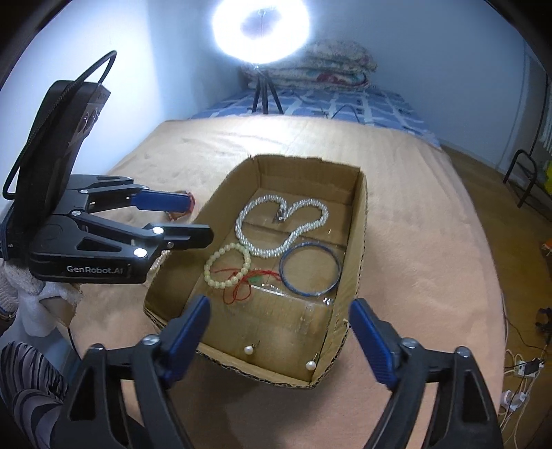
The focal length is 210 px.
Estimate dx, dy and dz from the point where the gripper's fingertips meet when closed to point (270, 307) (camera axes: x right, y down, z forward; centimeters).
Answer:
(-0.9, 3.2, 8.0)

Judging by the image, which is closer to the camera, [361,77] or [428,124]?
[361,77]

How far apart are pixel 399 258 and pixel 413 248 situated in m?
0.035

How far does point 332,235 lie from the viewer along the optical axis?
262 mm

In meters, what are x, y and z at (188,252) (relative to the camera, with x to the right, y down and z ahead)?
(-0.097, 0.013, 0.213)

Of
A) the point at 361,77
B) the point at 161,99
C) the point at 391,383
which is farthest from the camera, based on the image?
the point at 361,77

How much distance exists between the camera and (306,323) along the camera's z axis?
7.68 inches

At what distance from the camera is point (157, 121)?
62.3 cm

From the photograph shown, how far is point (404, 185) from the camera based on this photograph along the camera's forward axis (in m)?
0.339

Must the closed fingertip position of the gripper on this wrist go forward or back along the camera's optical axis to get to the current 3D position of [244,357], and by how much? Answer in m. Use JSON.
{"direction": "forward", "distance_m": 0.050}

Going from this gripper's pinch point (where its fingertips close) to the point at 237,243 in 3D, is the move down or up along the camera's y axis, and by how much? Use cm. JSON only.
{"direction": "up", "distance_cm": 3.2}

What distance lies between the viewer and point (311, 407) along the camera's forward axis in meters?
0.149

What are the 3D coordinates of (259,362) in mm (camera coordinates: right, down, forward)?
(-17, 115, 176)

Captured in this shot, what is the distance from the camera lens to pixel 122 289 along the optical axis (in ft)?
0.779

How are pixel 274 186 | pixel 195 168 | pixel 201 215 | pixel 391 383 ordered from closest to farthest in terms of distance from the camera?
pixel 391 383
pixel 201 215
pixel 274 186
pixel 195 168

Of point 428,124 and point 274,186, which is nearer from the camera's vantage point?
point 274,186

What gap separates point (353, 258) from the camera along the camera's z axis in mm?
197

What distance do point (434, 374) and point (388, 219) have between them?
0.879 feet

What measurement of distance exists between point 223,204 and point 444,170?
19.99 inches

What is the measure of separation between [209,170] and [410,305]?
417 millimetres

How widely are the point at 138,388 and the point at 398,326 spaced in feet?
0.759

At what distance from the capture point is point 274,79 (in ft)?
3.113

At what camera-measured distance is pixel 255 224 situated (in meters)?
0.284

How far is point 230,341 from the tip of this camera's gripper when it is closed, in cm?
10.1

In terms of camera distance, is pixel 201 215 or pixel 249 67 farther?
pixel 249 67

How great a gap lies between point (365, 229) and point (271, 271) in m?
0.111

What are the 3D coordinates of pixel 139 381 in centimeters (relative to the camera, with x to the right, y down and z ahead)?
(-4.4, 4.5, 4.5)
